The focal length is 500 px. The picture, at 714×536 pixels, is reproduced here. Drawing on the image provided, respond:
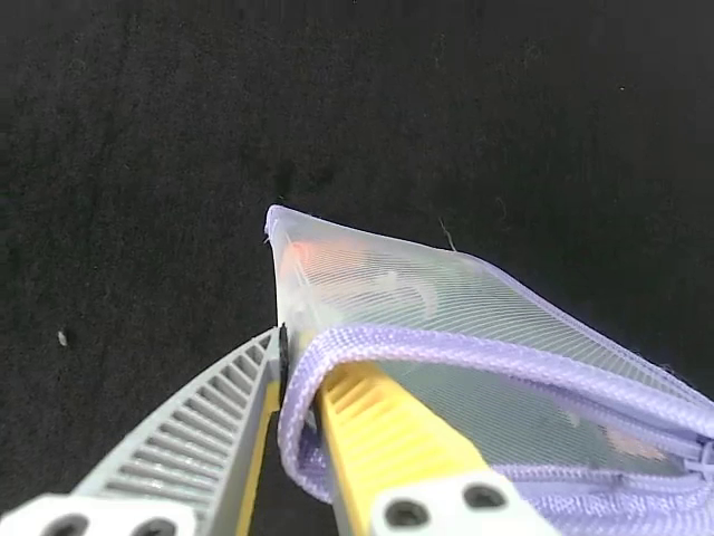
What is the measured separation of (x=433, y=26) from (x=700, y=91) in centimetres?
17.8

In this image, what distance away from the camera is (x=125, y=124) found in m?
0.262

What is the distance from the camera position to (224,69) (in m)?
0.271

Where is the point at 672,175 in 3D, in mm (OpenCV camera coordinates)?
(201, -59, 321)

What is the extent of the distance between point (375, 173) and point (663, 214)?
0.190 m

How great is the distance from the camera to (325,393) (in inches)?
4.26

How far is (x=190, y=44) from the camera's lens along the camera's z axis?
0.270 meters

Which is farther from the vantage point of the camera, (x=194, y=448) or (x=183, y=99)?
(x=183, y=99)

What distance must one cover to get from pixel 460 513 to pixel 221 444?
43mm

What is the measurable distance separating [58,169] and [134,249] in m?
0.055

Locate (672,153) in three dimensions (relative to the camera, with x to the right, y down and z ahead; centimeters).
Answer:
(20.1, -7.4, 32.1)

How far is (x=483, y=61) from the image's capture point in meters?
0.292

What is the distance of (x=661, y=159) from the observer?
32.1cm

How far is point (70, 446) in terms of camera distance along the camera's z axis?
0.245 meters

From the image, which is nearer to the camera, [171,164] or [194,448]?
[194,448]

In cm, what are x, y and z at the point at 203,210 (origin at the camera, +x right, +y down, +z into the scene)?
(-8.0, -3.1, 26.3)

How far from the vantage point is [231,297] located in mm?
261

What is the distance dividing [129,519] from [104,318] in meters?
0.206

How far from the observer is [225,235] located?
0.865ft

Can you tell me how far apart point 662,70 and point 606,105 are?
0.151 feet

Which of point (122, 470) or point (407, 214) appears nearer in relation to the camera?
point (122, 470)
